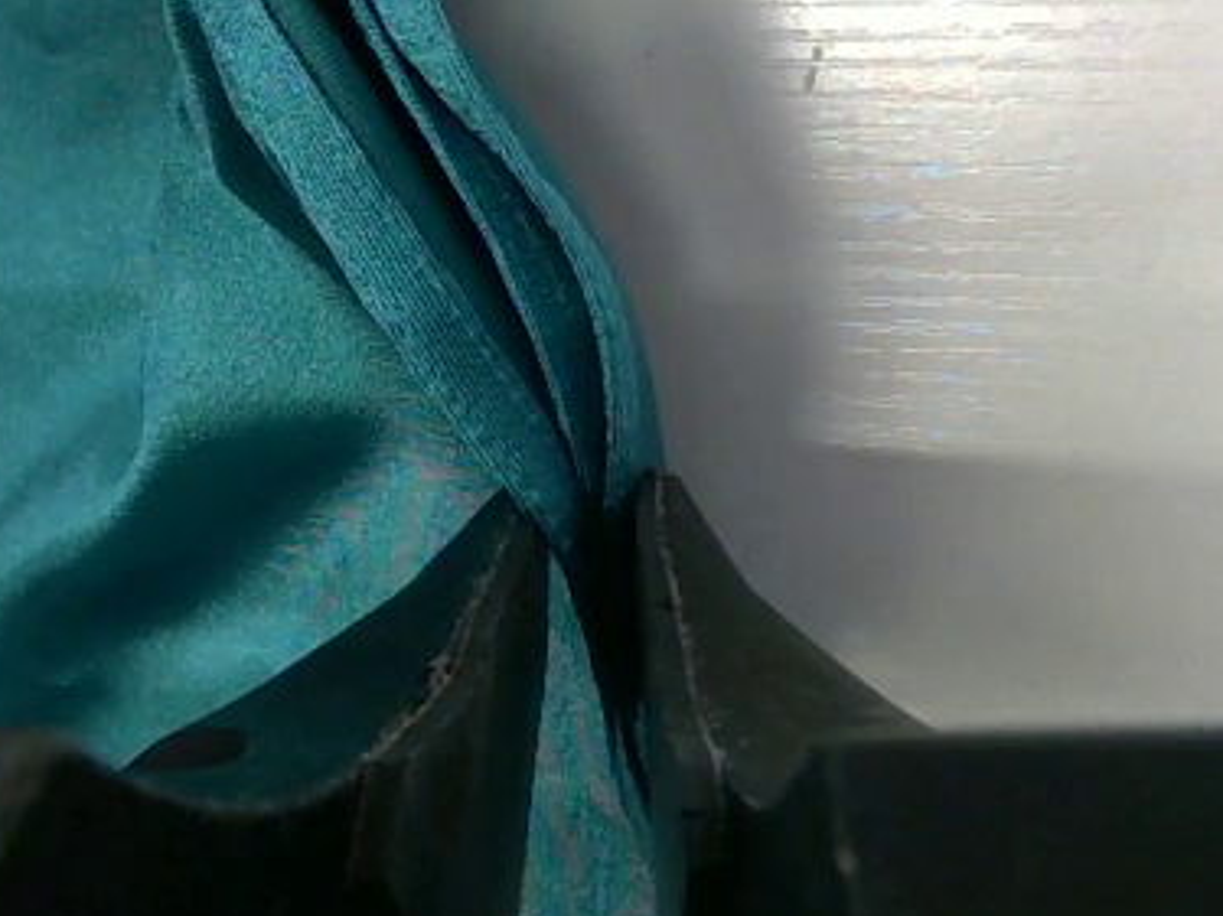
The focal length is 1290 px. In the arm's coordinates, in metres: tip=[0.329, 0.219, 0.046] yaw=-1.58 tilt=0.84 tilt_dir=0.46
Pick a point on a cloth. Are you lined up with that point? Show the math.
Cloth: at (148, 278)
Where the gripper would land if lowered straight down: (590, 511)
Gap right in the image: about -0.078 m
Gap up in the image: about 0.024 m
Image right, in the arm's axes = (cos(yaw), sin(yaw)) = (cos(-1.58), sin(-1.58)) = (-0.009, -1.000)
Image up, in the arm's axes = (-sin(yaw), cos(yaw)) = (1.000, -0.009)
Move = gap right * image right + gap up * image up = -0.078 * (-0.009, -1.000) + 0.024 * (1.000, -0.009) = (0.025, 0.078) m
Target = tip + move = (0.329, 0.219) + (0.025, 0.078) = (0.354, 0.297) m
Distance to move = sqrt(0.025^2 + 0.078^2) = 0.082 m
Lined up (within 0.02 m)? 0.082 >= 0.02, so no
